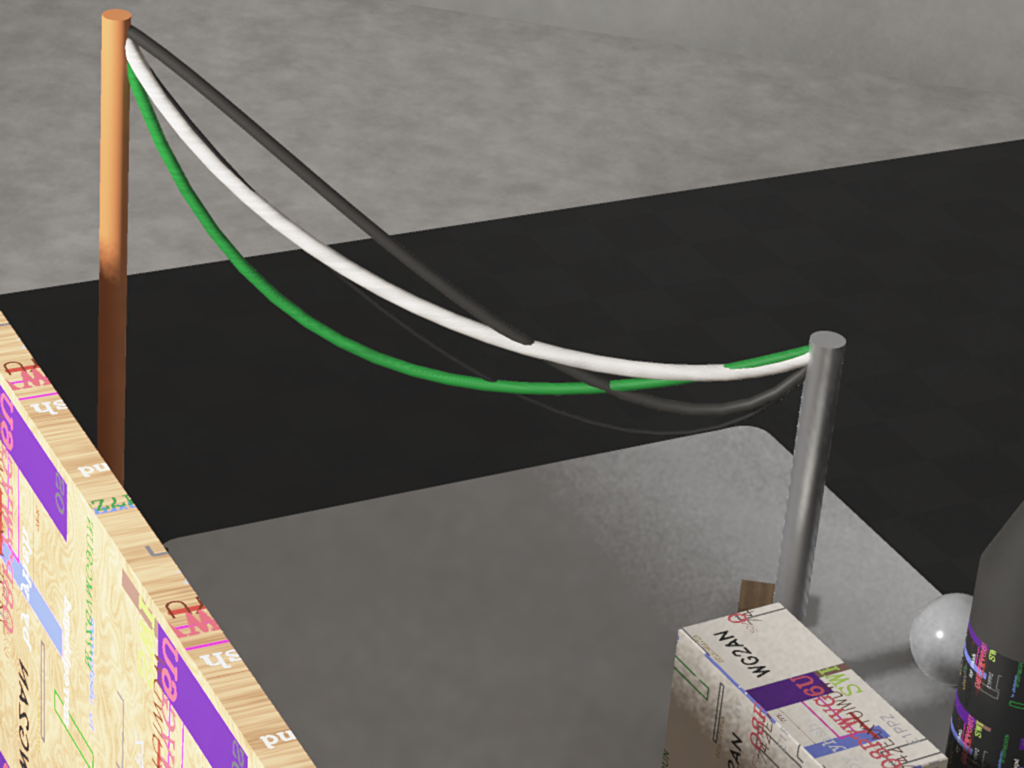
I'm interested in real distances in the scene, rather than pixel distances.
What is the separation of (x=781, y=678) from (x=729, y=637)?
46 mm

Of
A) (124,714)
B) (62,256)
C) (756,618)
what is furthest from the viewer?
(62,256)

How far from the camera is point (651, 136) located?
4557 millimetres

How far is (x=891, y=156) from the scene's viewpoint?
456.0 cm

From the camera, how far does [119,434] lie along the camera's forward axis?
72.92 inches

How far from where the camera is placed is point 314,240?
1774mm

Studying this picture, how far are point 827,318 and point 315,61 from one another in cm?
248.8

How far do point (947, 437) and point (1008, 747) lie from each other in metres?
0.51

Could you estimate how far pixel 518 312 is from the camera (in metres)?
2.28

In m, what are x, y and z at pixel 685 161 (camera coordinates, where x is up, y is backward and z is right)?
(0.323, -4.491, 0.252)

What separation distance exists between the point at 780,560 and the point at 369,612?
26.6 centimetres

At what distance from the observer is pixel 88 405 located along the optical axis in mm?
2119

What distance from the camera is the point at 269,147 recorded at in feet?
5.73

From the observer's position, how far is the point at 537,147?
4494 millimetres

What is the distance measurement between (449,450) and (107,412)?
0.33 metres

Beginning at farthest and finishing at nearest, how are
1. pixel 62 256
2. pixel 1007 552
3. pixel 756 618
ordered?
pixel 62 256
pixel 756 618
pixel 1007 552

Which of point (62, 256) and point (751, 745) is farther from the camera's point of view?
point (62, 256)

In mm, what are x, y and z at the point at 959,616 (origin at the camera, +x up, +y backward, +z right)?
(-141, -1868, 271)

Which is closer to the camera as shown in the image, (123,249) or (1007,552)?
(1007,552)

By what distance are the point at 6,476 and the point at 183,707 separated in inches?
9.78

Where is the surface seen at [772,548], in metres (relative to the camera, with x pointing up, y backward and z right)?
(-0.108, -2.020, 0.170)

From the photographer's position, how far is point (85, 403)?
6.959 ft

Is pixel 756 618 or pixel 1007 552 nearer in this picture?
pixel 1007 552
